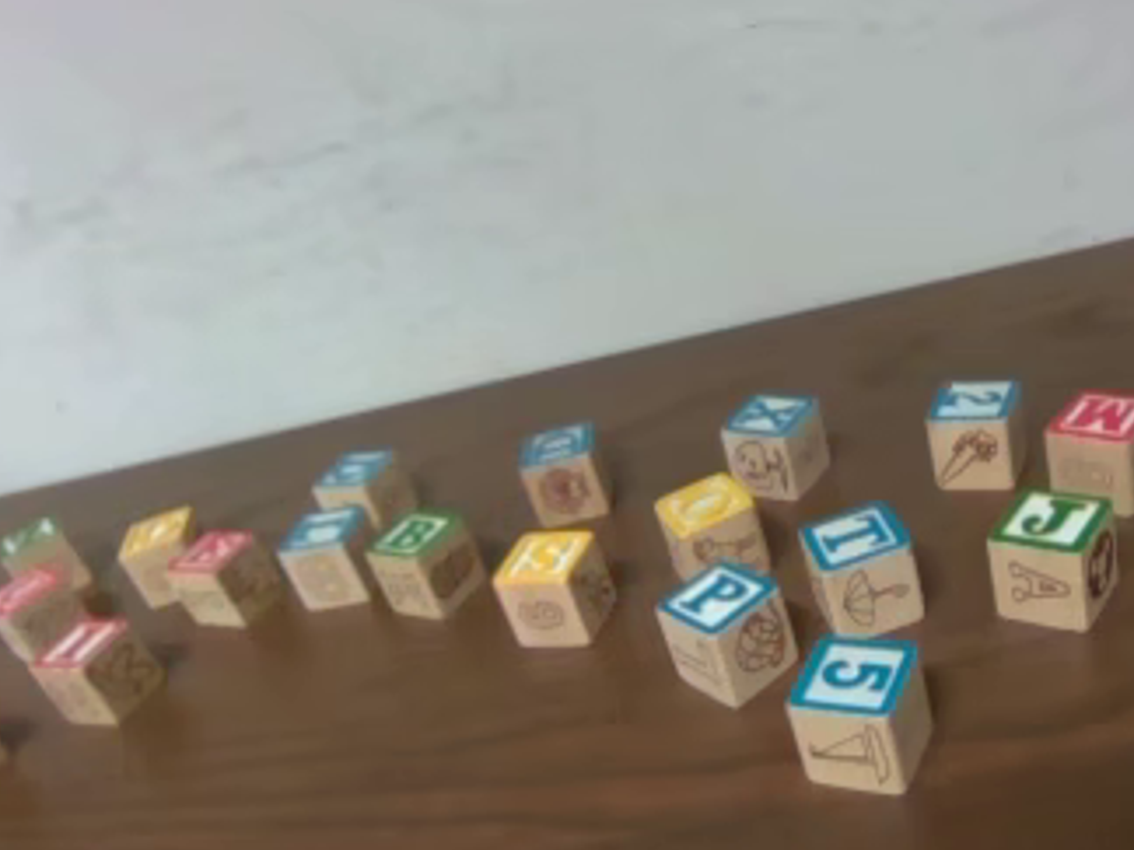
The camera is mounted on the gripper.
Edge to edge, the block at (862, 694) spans 1.5 in.
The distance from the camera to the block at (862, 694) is 11.9 in.
